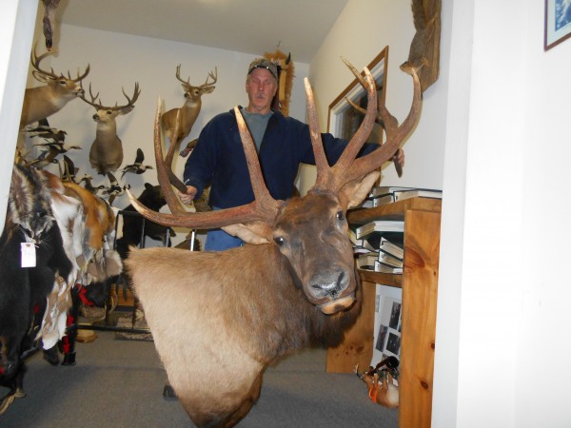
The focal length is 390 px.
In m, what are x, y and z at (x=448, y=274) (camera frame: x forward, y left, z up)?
(1.86, -0.77, -0.29)

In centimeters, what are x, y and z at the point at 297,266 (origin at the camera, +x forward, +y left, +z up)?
(190, -6, -26)

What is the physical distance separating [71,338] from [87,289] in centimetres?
46

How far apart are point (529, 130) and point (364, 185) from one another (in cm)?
86

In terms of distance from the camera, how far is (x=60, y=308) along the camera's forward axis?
2402mm

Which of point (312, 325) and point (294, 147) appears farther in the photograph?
point (294, 147)

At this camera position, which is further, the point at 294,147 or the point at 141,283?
the point at 294,147

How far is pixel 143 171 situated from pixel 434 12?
216 inches

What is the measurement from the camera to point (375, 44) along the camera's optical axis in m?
4.32

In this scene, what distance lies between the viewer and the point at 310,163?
3.17 m

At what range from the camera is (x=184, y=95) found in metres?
7.33

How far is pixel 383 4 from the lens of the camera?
4250 mm

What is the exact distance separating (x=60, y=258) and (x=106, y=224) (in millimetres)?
766

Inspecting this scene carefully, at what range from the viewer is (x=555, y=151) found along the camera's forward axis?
1.54 m

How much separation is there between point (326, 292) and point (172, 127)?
6.03 m

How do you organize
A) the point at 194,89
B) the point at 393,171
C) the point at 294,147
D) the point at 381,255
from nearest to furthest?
the point at 381,255 < the point at 294,147 < the point at 393,171 < the point at 194,89

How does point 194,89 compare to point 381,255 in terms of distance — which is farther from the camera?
point 194,89

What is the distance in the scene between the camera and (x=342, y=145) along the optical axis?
9.47 ft

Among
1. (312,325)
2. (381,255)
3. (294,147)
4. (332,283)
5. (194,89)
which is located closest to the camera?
(332,283)

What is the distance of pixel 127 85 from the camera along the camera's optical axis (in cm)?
722

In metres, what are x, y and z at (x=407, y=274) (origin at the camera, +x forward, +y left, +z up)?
(2.06, -0.64, -0.32)

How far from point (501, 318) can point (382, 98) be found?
274 centimetres

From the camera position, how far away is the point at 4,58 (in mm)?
1581
